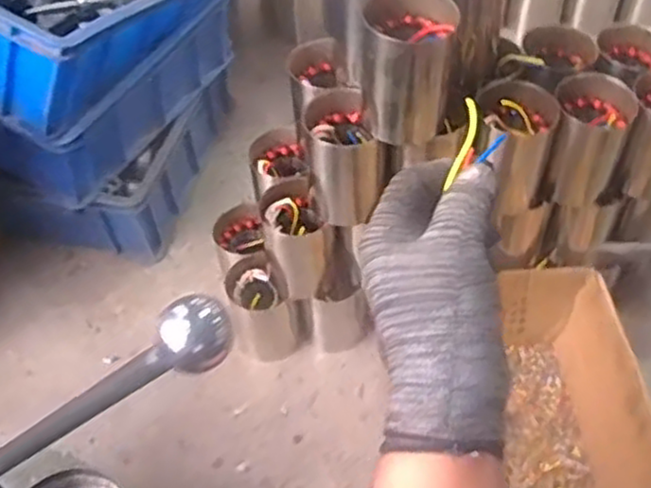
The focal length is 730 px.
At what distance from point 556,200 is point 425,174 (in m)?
0.529

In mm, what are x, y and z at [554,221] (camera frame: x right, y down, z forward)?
(297, -29, 919)

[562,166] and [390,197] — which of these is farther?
[562,166]

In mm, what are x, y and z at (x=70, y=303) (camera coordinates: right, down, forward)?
(-377, 85, 1147)

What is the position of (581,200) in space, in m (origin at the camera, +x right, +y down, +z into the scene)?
(0.316, -0.053, 0.874)

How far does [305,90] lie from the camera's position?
842mm

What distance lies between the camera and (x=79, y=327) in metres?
1.122

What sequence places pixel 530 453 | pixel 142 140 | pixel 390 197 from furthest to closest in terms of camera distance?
pixel 142 140 → pixel 530 453 → pixel 390 197

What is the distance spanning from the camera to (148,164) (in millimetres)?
1136

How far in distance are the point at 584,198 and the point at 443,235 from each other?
1.928 ft

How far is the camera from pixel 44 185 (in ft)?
3.438

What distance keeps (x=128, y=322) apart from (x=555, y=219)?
63.9cm

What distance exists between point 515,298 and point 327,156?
36.4 cm

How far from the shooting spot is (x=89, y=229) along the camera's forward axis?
1128mm

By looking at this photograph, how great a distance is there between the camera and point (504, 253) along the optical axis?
944 millimetres

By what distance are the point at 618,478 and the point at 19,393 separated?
790mm

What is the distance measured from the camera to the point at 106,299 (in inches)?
45.24

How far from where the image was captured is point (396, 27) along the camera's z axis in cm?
73.0

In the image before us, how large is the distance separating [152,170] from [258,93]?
0.356 meters

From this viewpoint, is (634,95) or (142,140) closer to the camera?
(634,95)

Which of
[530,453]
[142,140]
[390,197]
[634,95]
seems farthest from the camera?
[142,140]

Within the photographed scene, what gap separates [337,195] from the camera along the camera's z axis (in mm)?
836
